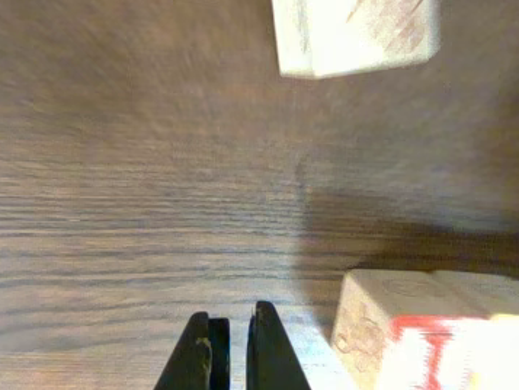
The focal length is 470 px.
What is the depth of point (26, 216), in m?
0.130
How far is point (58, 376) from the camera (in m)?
0.143
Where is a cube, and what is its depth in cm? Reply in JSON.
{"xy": [404, 328], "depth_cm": 12.3}
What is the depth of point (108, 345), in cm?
14.3
